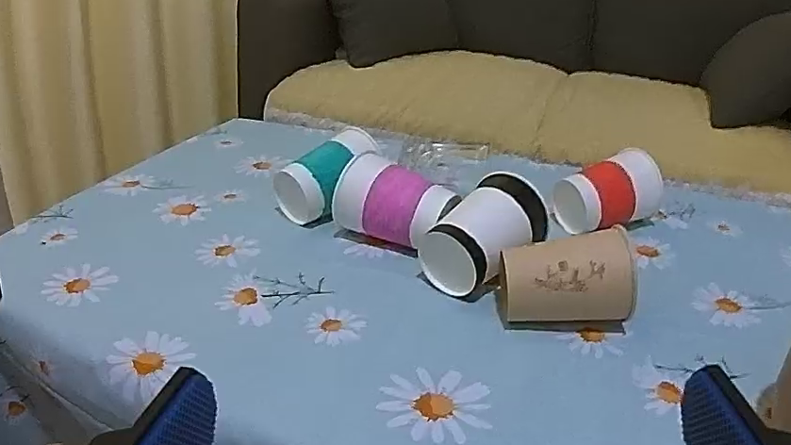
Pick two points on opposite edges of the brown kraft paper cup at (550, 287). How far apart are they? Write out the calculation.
Physical size ≈ 9.5 cm
Opposite edges: (497, 296), (636, 275)
Size in pixels = sqrt((636 - 497)^2 + (296 - 275)^2) = 141 px
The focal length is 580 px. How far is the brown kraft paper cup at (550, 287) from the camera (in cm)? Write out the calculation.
Depth = focal length * physical size / size in pixels = 580 * 9.5 / 141 = 39.1 cm
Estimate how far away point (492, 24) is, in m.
1.43
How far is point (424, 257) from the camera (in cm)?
43.7
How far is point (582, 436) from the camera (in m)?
0.30
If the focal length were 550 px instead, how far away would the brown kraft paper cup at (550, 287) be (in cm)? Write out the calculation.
Depth = focal length * physical size / size in pixels = 550 * 9.5 / 141 = 37.1 cm
